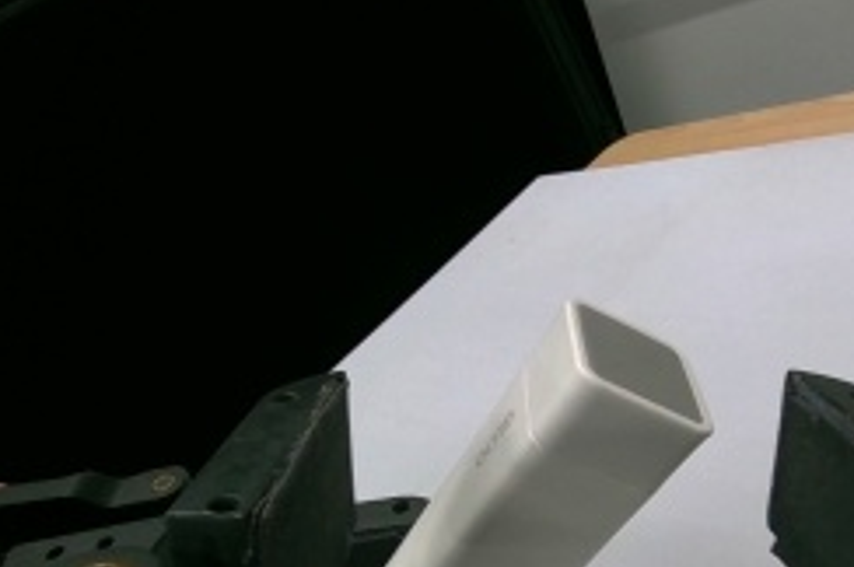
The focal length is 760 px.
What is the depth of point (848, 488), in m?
0.084
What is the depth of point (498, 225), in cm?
58.1
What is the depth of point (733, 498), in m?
0.255
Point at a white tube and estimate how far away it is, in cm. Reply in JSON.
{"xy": [596, 428], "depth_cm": 8.8}
